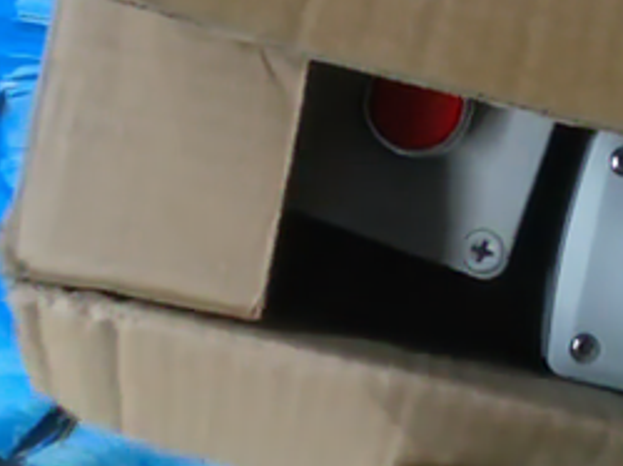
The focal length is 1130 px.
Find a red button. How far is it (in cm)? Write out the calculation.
Pixel: (419, 118)
Edges: (368, 110), (463, 132)
Size in pixels = √((463 − 368)² + (132 − 110)²) = 98 px
True size ≈ 2.5 cm
Distance from the camera = focal length × true size ÷ size in pixels = 1130 × 2.5 ÷ 98 = 28.8 cm
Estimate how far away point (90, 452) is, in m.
0.374
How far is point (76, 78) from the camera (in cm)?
24.3
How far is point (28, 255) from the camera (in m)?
0.242
